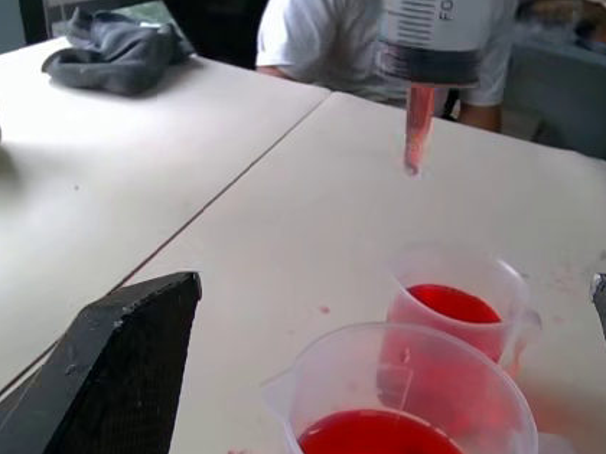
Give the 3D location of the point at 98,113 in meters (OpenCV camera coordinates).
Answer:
(-0.214, -0.119, 0.618)

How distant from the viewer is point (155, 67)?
699 millimetres

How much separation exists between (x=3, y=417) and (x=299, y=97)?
2.339 feet

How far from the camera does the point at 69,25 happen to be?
0.756 metres

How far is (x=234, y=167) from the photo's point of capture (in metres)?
0.556

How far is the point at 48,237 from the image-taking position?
43.1 centimetres

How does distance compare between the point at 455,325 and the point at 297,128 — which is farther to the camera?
the point at 297,128

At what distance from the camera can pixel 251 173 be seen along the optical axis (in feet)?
1.811

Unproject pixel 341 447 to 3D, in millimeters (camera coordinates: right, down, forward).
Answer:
(17, 101, 254)

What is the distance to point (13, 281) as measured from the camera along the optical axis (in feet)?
1.266

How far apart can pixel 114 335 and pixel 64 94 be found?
0.641m

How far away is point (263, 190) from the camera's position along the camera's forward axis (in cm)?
52.5

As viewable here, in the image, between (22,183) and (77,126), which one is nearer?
(22,183)

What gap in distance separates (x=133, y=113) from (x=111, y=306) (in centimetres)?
58.9

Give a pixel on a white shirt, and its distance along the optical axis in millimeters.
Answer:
(342, 5), 961 millimeters

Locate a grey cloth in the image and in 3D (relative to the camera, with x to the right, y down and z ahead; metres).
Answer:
(119, 48), at (-0.215, -0.209, 0.689)

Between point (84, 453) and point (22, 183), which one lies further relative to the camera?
point (22, 183)

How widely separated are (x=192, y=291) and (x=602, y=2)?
23.6 cm

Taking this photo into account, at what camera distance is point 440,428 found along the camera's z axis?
248mm
